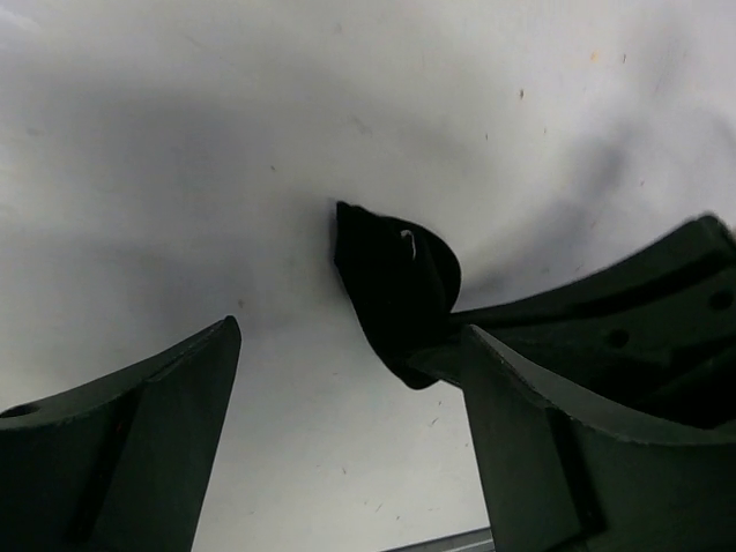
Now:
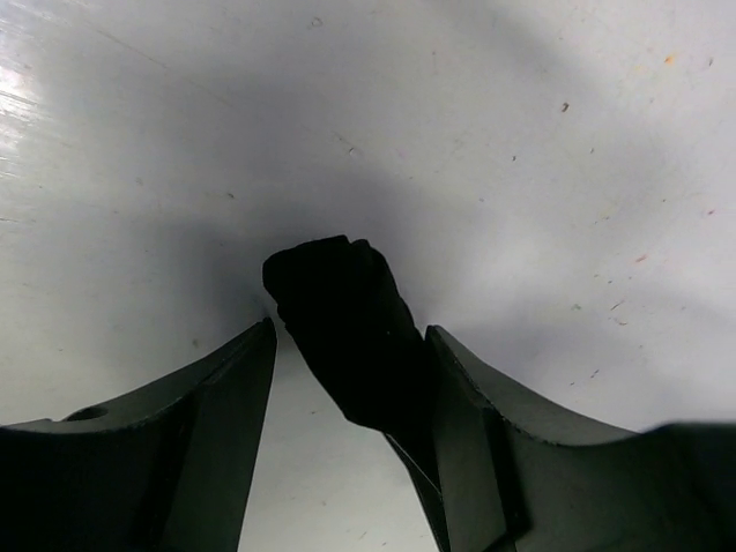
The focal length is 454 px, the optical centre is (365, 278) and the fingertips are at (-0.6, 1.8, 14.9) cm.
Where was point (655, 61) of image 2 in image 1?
[584, 57]
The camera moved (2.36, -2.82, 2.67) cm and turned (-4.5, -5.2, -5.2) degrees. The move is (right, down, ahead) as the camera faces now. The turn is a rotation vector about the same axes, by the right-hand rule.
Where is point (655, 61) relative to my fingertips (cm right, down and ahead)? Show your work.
Match in image 1: (584, 57)
Lens distortion: small
Without the rotation = (584, 57) rotated by (4.5, 5.2, 5.2) degrees = (671, 23)
Shift in y = 23 - 61 = -38 px
Pixels from centre = 23 - 278 = -255 px
Depth = (focal length * move down - pixels from centre * move ahead) / shift = (454 * (-2.82) - (-255) * 2.67) / (-38) = (-1280.28 - (-680.85)) / (-38) = -599.43 / (-38) = 15.8 cm
Right of the camera ~ 10.3 cm
Down from the camera ~ -7.7 cm
From the fingertips = (right, down, depth) - fingertips = (10.3, -7.7, 15.8) - (-0.6, 1.8, 14.9) = (10.9, -9.5, 0.9) cm
Would the fingertips close on that exact spot? no
